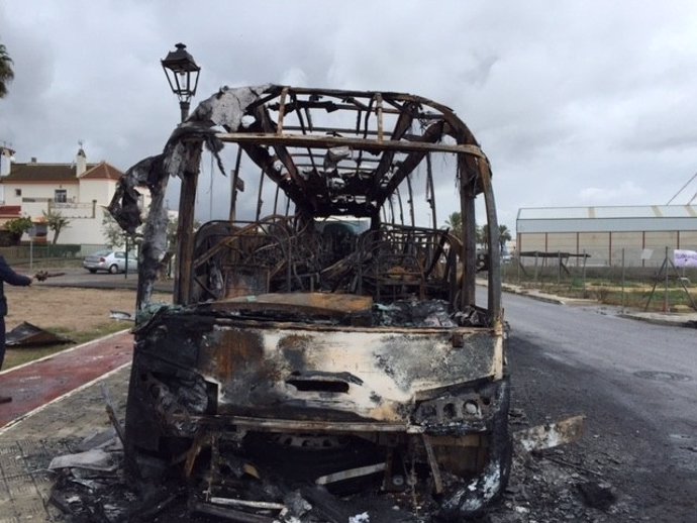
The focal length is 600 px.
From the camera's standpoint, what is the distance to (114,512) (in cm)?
371

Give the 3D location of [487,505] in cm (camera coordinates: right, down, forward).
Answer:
(85, 150, 368)

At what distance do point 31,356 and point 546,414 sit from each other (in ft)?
24.2

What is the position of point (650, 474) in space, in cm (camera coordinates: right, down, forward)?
(241, 170, 477)

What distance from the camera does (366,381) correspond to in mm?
3479

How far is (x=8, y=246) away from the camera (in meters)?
46.1

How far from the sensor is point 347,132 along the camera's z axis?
5.57m

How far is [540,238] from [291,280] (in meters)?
51.3

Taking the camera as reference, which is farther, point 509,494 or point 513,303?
point 513,303

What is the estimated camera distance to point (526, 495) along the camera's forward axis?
13.7ft

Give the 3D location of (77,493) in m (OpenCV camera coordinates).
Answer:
(-1.83, 1.56, 4.03)

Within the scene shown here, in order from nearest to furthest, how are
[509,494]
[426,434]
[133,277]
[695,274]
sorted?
[426,434] < [509,494] < [133,277] < [695,274]

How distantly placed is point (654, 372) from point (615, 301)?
591 inches

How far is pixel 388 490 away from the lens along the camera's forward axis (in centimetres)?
369

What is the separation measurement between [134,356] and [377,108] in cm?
243

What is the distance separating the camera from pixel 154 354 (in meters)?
3.69

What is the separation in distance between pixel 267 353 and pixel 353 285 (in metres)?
2.60

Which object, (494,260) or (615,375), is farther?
(615,375)

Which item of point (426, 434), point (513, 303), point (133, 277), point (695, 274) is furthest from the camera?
point (695, 274)

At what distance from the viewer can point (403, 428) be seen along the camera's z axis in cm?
341

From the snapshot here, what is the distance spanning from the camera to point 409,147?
3.96 m

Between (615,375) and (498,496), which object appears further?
(615,375)

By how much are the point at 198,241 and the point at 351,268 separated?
1.56 m
